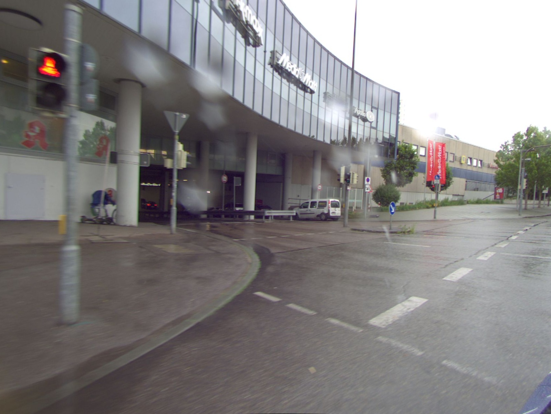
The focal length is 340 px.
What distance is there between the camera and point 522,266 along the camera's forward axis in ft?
24.4

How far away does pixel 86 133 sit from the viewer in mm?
13849

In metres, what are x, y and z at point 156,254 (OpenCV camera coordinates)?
(-2.58, 0.98, 7.52)

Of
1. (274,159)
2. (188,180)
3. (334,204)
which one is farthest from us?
(188,180)

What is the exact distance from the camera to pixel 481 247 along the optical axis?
33.2ft

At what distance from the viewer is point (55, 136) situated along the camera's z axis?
41.7 ft

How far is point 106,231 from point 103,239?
6.49 ft

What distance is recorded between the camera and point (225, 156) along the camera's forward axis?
2753 centimetres

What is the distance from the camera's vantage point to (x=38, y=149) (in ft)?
39.8

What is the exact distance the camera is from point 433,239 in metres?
12.1

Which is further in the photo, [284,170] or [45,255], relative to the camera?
[284,170]

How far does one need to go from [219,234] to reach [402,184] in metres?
33.4

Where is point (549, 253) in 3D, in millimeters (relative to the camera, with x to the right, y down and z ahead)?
(7559, 1239, 9188)

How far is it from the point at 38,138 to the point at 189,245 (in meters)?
7.48

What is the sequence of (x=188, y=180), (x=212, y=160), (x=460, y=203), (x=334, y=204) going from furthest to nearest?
(x=188, y=180)
(x=460, y=203)
(x=212, y=160)
(x=334, y=204)

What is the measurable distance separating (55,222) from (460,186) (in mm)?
63901

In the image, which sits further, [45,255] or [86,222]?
[86,222]

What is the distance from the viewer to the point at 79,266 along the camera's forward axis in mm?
6085

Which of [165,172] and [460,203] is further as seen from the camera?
[460,203]

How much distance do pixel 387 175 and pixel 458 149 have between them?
28.4 meters

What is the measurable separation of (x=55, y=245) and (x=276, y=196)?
97.9 ft

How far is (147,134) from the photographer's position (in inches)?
1103

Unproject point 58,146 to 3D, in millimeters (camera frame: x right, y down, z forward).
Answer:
(-8020, -2165, 12906)
